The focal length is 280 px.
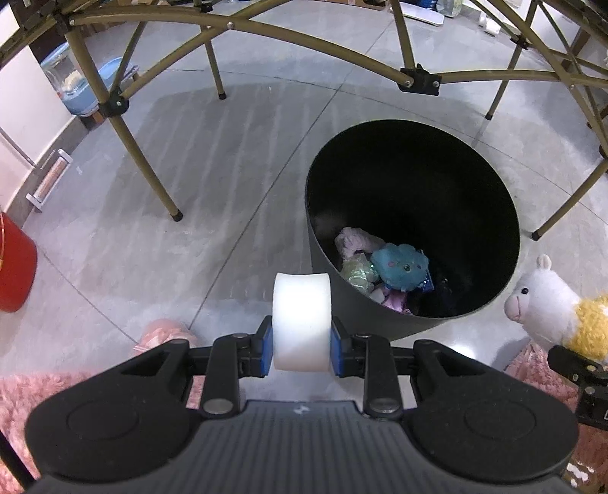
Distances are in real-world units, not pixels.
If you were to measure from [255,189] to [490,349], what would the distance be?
58.0cm

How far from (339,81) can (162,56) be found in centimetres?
86.4

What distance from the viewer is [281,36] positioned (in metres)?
0.218

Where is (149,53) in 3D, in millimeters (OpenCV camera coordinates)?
(-762, -1003, 997)

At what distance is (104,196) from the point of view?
616 millimetres

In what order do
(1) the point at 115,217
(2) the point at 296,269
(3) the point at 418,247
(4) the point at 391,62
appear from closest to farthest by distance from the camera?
(3) the point at 418,247 < (2) the point at 296,269 < (1) the point at 115,217 < (4) the point at 391,62

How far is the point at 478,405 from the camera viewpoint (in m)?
0.052

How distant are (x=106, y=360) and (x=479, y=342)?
2.415 feet

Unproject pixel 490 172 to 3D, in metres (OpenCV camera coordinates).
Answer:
(0.206, -0.090, 0.254)

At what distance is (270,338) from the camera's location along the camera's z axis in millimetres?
125

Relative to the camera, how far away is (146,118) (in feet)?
2.427

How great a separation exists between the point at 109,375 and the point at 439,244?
439 mm

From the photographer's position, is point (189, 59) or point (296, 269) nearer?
point (296, 269)

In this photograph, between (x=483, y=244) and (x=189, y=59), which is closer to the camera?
(x=483, y=244)

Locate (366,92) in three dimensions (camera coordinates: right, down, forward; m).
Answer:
(0.187, -0.478, 0.727)

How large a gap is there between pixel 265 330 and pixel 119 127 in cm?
39.2

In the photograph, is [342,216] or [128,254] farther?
[128,254]

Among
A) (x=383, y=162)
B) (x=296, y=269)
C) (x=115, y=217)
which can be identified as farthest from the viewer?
(x=115, y=217)

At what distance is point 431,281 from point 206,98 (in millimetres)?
799

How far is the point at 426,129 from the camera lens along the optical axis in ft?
0.920

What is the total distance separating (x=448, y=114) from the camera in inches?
27.13

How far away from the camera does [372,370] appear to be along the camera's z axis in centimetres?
7.8

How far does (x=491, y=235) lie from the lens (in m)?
0.270
